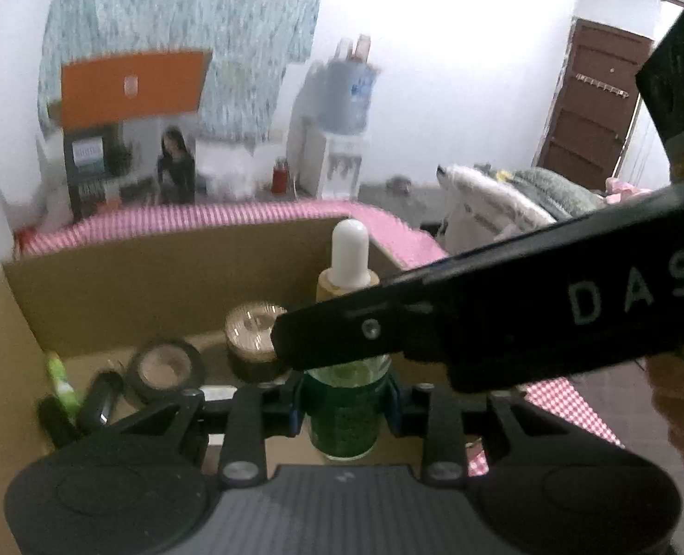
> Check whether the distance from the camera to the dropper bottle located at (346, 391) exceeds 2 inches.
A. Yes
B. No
A. Yes
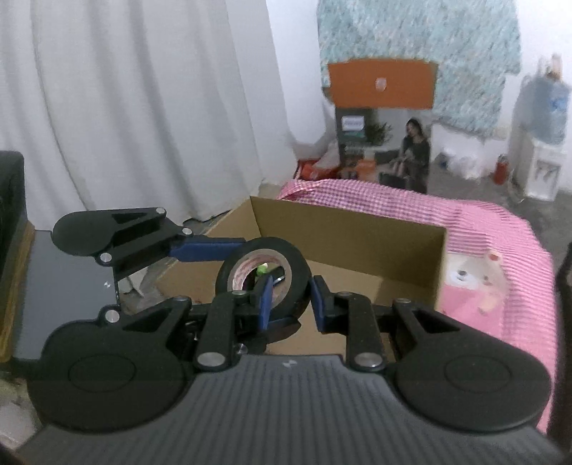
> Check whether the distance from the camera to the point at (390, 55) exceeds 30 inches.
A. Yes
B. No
A. Yes
